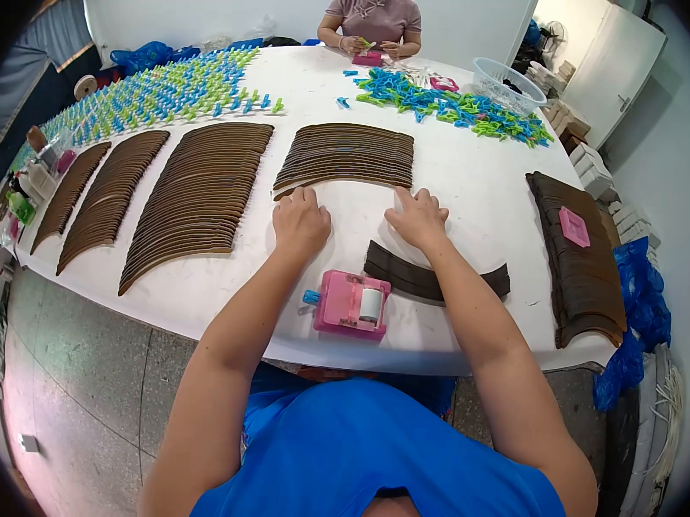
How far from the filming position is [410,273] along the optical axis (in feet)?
1.519

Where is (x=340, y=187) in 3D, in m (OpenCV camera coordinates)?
(-0.009, -0.152, 0.549)

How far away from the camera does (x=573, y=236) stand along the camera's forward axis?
1.558 feet

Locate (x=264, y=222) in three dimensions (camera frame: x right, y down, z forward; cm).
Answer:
(-15.8, -7.2, 50.2)

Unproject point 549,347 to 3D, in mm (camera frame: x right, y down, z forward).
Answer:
(436, 190, 416)

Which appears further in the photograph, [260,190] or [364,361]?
[260,190]

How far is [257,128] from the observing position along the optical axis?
0.604 meters

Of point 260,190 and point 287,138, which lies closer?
point 260,190

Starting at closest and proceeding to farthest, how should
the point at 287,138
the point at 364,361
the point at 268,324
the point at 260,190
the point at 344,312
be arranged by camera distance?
the point at 268,324
the point at 344,312
the point at 364,361
the point at 260,190
the point at 287,138

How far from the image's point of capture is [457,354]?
0.430m

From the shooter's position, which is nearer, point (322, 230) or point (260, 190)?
point (322, 230)

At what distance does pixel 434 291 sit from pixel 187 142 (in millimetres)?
720

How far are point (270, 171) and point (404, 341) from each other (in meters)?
0.447

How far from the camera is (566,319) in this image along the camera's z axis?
15.89 inches

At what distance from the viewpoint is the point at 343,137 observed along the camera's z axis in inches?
23.49

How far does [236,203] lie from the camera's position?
0.506 metres

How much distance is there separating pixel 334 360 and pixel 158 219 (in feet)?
1.604

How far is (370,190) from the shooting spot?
55.1cm

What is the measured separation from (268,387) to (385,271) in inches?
15.81

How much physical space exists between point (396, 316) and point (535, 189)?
529 millimetres

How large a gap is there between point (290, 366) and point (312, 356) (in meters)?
0.638

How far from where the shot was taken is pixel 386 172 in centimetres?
56.7

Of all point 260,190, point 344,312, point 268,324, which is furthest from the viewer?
point 260,190
